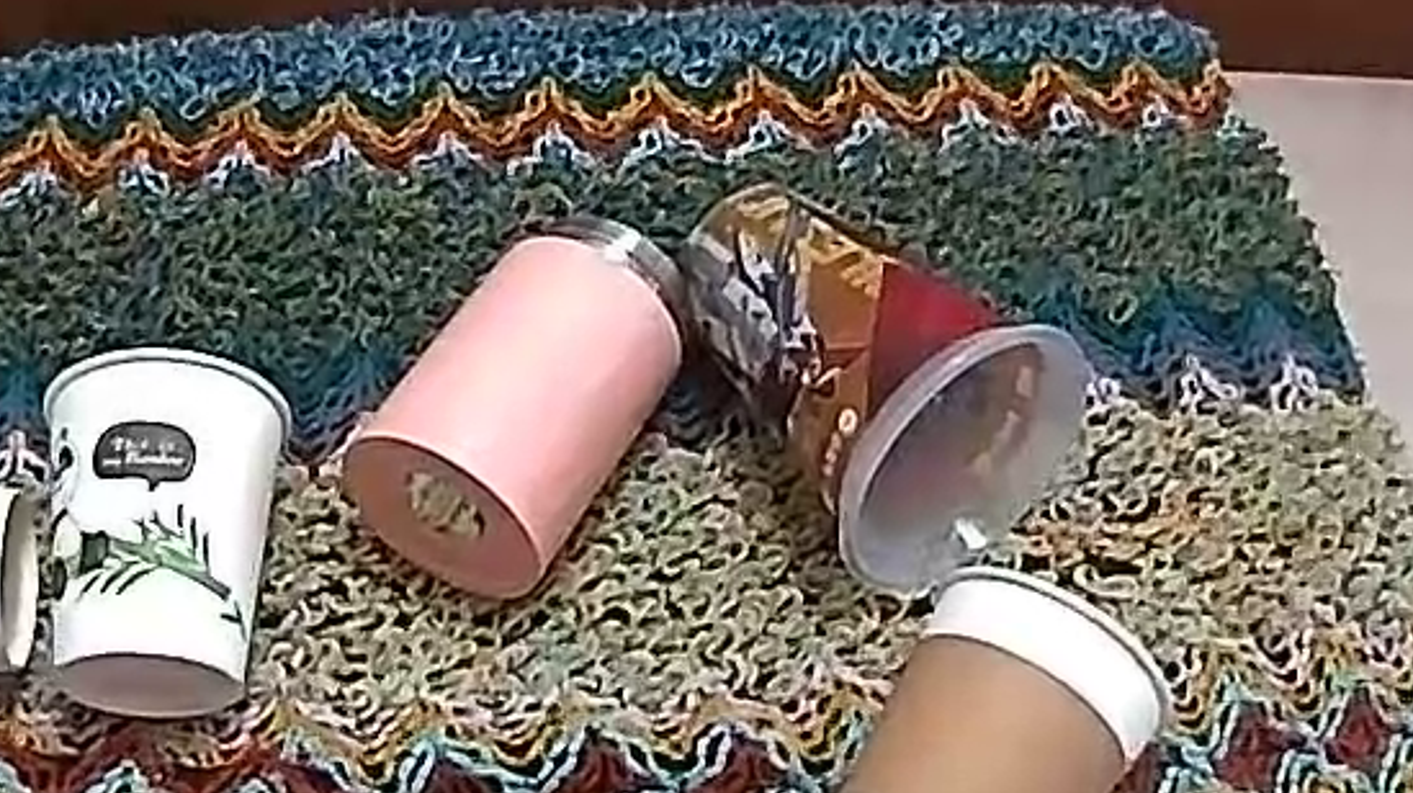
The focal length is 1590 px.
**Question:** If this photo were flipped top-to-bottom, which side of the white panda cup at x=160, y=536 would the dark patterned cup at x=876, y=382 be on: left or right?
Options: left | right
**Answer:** right

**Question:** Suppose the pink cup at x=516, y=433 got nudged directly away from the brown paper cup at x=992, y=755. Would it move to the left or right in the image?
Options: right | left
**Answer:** left

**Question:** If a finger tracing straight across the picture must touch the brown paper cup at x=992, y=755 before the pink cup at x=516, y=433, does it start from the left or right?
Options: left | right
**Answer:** right

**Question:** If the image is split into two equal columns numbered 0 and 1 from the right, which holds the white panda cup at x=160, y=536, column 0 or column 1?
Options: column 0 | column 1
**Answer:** column 1

